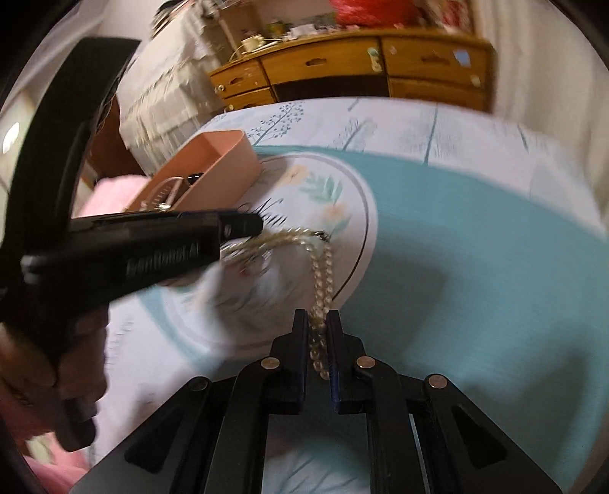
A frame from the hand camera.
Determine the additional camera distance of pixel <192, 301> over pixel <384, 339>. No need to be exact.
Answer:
~57 millimetres
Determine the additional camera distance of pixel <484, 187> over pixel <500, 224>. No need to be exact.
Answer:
~20 millimetres
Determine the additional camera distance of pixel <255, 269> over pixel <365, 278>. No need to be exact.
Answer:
~30 millimetres
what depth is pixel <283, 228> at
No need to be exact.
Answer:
~192 millimetres
